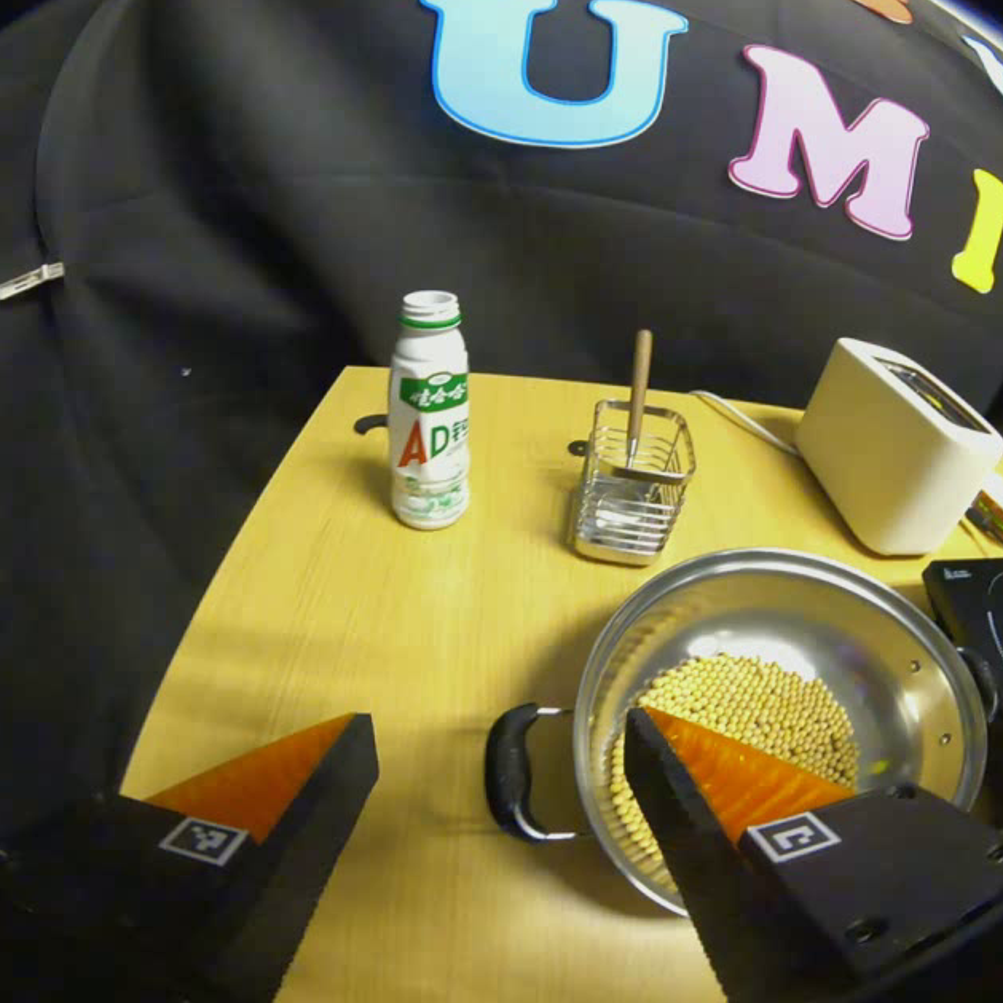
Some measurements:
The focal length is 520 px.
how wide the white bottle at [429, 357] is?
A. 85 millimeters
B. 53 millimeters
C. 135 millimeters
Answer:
B
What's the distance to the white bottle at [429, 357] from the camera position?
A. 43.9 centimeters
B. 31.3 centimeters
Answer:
B
